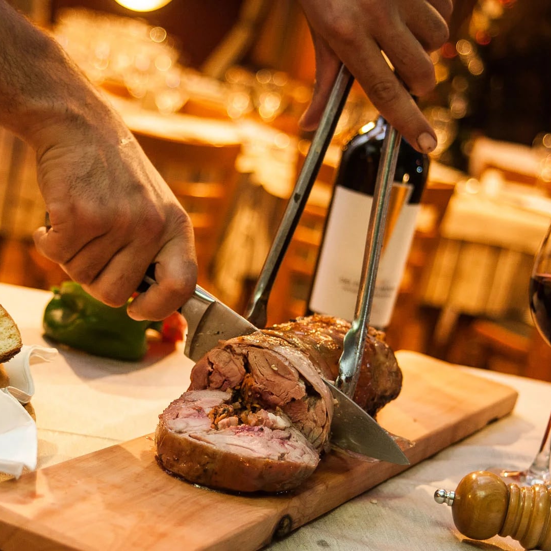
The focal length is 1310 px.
Any idea how wide the rolled roast meat @ (x=267, y=406) is? (in mm)
101
Do you know how wide the metal tongs @ (x=366, y=271) is? (in mm)
82
Need depth of the metal tongs @ (x=366, y=271) from the camera. (in mm)
928
Planning a pinch grasp on the wine bottle @ (x=353, y=226): how wide is it? (in mm)
75
Please compute the straight-line distance between the rolled roast meat @ (x=267, y=406) and the wine bottle @ (x=353, y=226). (in mm)
296
Which one is less deep in the scene, the wine bottle @ (x=353, y=226) or the carving knife @ (x=345, y=409)?
carving knife
